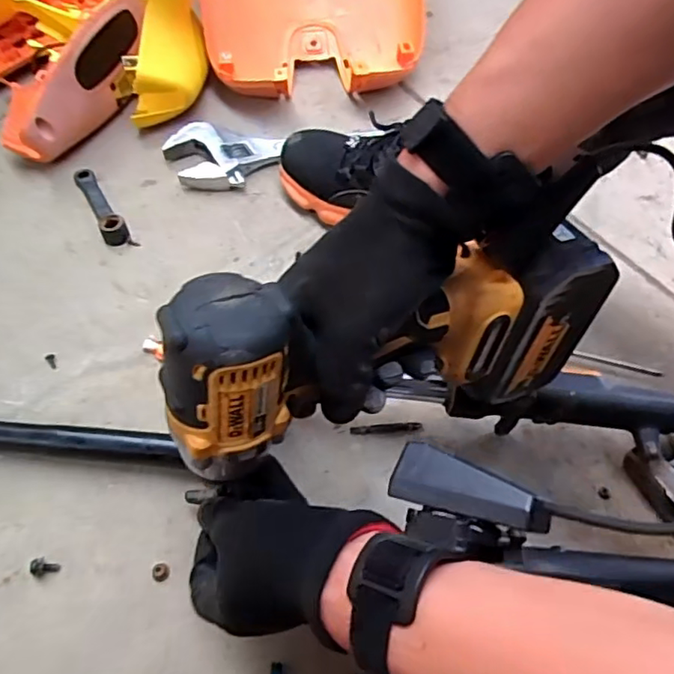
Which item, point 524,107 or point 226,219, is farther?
point 226,219

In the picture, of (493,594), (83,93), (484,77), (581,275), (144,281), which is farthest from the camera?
(83,93)

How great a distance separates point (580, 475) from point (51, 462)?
444 millimetres

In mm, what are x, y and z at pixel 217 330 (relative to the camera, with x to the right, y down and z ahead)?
(-52, -3, 257)

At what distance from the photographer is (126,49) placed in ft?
2.40

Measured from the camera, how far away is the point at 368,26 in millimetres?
808

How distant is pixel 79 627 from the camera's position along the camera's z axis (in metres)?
0.44

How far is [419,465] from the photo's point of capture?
0.28 meters

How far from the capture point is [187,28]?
0.74 meters

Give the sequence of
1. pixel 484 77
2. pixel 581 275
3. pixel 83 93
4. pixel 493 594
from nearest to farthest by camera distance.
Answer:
1. pixel 493 594
2. pixel 484 77
3. pixel 581 275
4. pixel 83 93

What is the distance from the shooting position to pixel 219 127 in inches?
28.16

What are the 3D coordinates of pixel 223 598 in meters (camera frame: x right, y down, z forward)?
(-0.062, 0.144, 0.326)

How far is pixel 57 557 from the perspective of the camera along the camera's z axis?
462 mm

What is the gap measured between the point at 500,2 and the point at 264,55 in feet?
1.28

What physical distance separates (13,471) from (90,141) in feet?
1.33

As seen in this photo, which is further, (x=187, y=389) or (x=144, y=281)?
(x=144, y=281)

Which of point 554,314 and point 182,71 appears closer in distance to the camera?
point 554,314

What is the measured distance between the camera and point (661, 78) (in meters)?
0.25

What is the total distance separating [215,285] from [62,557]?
31.4 centimetres

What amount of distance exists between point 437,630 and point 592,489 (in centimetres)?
32.8

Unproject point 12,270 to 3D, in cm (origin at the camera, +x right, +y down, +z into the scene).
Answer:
(-33.9, -6.9, 62.0)

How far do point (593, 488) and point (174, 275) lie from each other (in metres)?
0.45

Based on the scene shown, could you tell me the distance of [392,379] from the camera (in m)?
0.34
